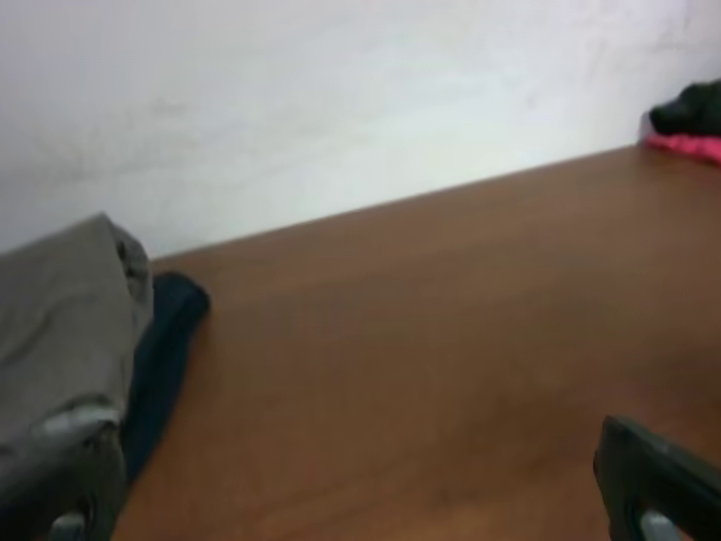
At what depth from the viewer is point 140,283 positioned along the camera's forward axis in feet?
1.436

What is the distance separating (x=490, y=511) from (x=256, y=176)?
1.478 ft

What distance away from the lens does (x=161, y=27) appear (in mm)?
491

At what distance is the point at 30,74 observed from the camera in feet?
1.578

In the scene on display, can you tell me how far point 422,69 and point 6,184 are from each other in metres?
0.483

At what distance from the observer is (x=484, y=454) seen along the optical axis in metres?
0.317

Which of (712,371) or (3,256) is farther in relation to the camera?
(3,256)

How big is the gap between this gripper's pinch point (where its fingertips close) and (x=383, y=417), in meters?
0.269

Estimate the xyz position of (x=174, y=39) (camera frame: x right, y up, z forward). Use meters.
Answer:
(-0.190, 0.237, 0.499)

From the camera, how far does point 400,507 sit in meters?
0.294

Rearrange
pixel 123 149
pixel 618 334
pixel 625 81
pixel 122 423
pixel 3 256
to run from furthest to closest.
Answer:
pixel 625 81 > pixel 123 149 > pixel 3 256 > pixel 618 334 > pixel 122 423

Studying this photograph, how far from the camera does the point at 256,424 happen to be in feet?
1.192

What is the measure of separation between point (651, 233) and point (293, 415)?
0.415m

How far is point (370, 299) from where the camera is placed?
1.566ft

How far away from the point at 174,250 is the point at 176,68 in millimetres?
216

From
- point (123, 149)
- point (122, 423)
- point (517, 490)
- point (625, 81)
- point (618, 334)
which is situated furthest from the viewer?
point (625, 81)

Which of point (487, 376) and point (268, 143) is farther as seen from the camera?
point (268, 143)

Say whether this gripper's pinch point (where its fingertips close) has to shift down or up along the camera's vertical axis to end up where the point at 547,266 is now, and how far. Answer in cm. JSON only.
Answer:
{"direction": "up", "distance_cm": 3.8}

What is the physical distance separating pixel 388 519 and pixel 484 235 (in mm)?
347

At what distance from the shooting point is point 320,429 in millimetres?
352

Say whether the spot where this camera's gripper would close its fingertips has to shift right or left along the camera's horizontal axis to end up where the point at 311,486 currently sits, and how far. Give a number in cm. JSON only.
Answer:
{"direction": "left", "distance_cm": 3.1}

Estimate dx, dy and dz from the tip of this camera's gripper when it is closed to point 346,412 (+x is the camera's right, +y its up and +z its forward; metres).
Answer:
(-0.010, -0.071, 0.267)

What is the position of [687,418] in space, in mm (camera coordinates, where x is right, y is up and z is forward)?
(217, -98, 319)

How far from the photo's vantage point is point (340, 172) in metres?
0.620

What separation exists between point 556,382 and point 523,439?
0.060 meters

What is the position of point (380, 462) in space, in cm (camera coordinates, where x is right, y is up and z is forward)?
(1.3, -12.7, 32.2)

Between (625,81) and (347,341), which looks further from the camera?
(625,81)
